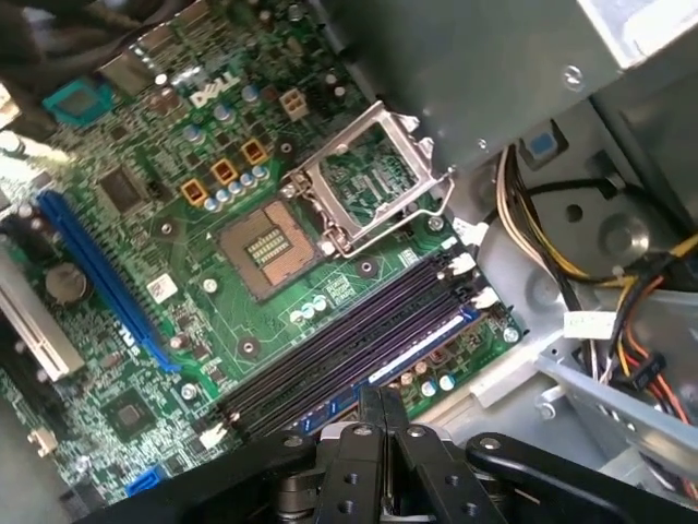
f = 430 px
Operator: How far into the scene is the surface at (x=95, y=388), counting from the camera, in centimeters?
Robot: The depth is 22.3 centimeters.
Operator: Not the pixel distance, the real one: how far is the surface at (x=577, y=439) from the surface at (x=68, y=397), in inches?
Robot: I'd say 11.1 inches.
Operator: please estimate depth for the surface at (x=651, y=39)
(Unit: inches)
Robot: Approximately 3.4 inches.
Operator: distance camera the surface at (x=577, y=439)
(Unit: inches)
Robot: Somewhere near 9.7 inches.
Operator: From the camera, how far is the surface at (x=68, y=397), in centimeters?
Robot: 22.3 centimeters or so.
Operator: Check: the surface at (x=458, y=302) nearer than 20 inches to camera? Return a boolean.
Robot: True
